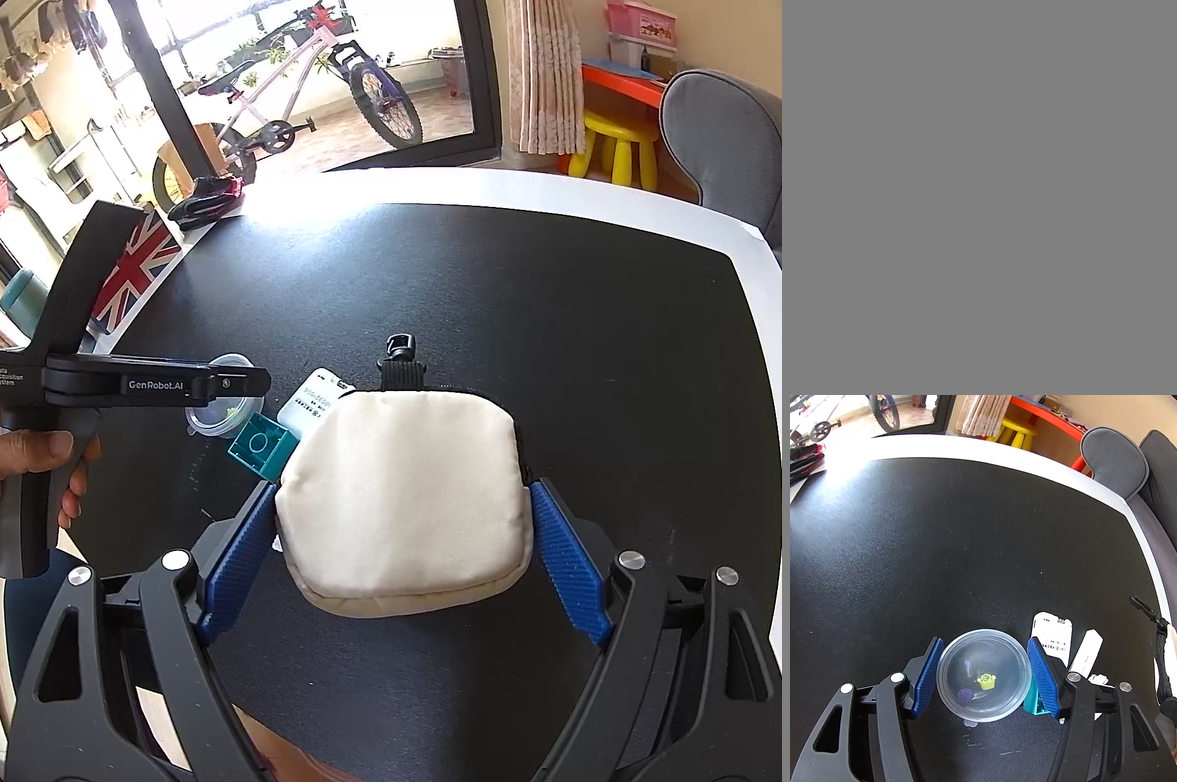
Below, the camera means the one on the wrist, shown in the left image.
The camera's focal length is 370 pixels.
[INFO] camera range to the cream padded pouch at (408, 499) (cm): 10
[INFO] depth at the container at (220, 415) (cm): 23
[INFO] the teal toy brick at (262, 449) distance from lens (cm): 20
